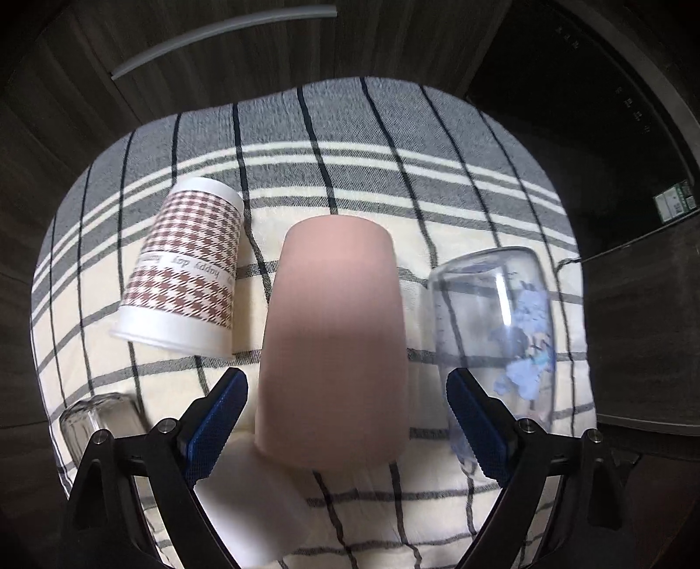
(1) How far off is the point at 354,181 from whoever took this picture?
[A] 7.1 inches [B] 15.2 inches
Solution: [A]
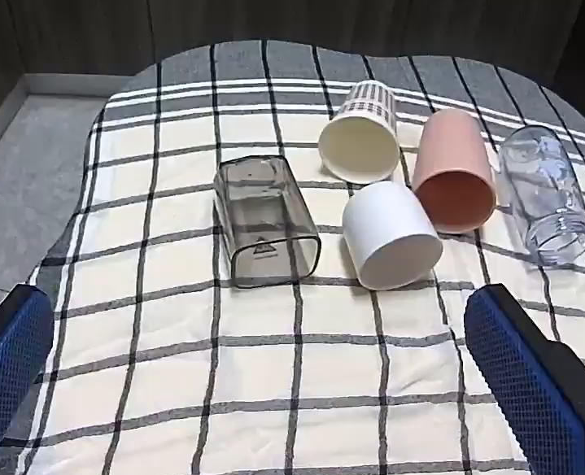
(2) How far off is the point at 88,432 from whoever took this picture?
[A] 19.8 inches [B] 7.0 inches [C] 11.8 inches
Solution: [C]
